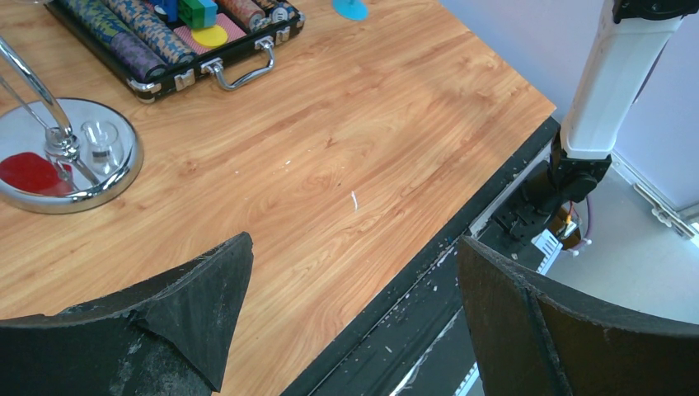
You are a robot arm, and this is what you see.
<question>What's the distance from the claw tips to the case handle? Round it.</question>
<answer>About 0.44 metres from the case handle.</answer>
